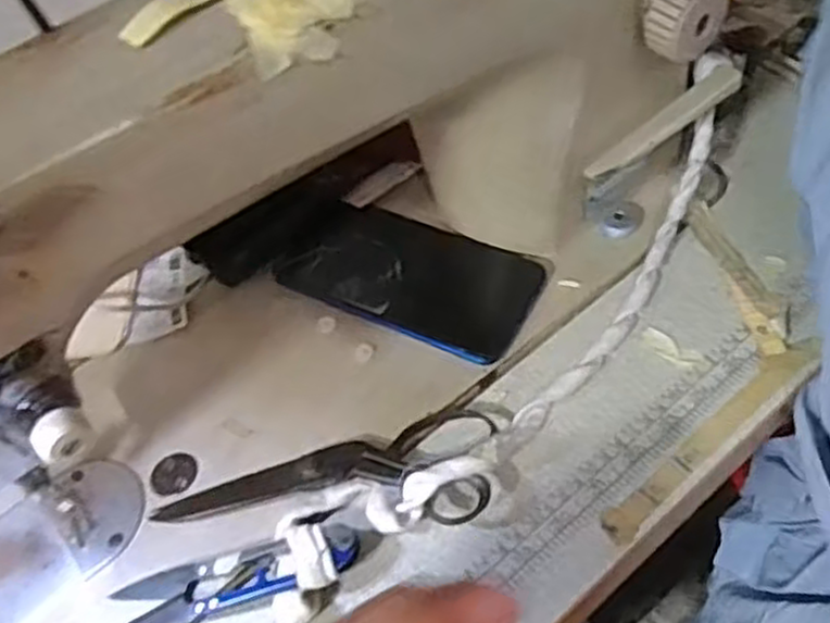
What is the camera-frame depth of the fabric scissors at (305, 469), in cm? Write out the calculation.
Edges: (154, 523), (497, 425)
True span parallel to the image plane ~ 17.4 cm
Apparent span = sqrt((497 - 154)**2 + (523 - 425)**2) = 357 px
Focal length ~ 830 px
Depth = focal length * true span / apparent span = 830 * 17.4 / 357 = 40.5 cm
